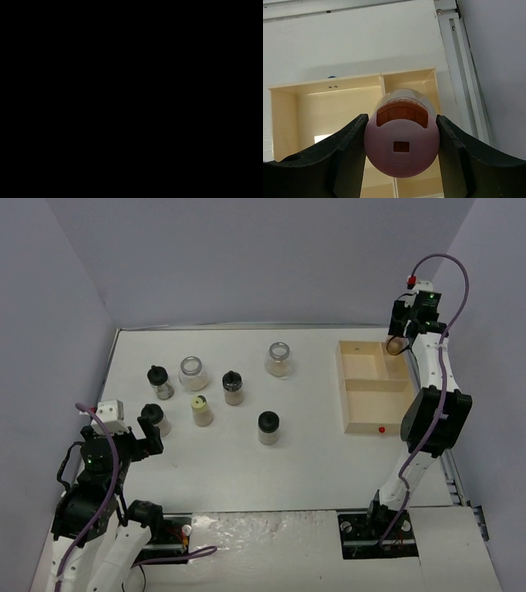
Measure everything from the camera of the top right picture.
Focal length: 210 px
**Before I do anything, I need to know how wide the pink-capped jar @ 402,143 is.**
about 4.3 centimeters

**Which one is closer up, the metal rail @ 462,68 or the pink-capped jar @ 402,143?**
the pink-capped jar

